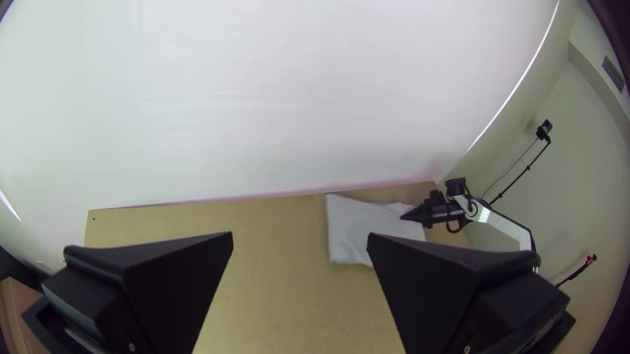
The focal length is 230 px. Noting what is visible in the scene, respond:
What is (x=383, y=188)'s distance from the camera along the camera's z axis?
0.729 m

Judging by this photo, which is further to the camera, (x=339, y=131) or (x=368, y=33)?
(x=339, y=131)

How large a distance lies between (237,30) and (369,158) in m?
0.476

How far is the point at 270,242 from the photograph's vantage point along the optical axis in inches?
19.71

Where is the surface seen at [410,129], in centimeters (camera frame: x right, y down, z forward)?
(30.5, -14.0, 56.8)

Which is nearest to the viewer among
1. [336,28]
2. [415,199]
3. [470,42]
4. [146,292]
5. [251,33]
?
[146,292]

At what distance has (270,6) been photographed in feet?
0.783

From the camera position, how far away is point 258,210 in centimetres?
54.5

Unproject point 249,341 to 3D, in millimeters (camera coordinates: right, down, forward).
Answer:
(-100, 313, 348)

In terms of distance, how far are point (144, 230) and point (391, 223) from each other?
2.174 ft

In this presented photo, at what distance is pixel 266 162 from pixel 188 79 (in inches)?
10.02

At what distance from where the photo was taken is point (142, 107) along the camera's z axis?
28.3cm

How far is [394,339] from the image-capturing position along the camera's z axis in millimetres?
411

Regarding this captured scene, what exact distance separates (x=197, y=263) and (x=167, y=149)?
14.76 inches

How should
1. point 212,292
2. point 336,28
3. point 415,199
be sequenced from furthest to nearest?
point 415,199 → point 336,28 → point 212,292

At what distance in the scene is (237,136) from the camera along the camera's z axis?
16.06 inches

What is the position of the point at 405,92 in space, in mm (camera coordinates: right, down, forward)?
(238, -199, 450)

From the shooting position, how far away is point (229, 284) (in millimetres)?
412

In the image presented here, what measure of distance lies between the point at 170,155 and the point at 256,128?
0.176 meters

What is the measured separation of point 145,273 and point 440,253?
0.275 ft

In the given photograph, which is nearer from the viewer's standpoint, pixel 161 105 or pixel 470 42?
pixel 161 105

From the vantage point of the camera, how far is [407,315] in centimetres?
6.6

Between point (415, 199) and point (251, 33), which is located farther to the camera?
point (415, 199)
